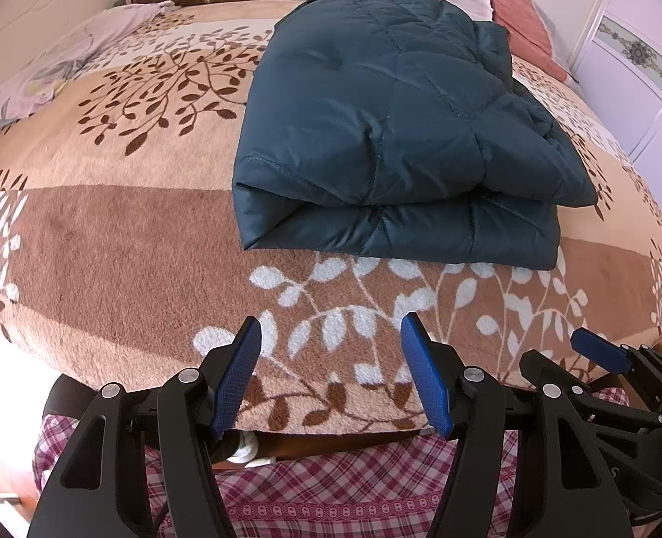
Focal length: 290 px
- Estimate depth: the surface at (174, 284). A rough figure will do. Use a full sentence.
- The z-distance from the camera to the surface at (174, 284) is 18 cm.
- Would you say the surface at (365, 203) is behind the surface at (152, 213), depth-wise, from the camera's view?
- no
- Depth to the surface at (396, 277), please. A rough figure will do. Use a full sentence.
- The estimated depth of the surface at (396, 277) from the camera is 20 cm.
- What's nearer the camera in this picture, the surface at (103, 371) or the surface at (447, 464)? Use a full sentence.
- Out of the surface at (103, 371) and the surface at (447, 464), closest to the camera is the surface at (103, 371).
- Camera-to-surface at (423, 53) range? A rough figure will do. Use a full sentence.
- Measured from the camera, the surface at (423, 53) is 14 cm away.
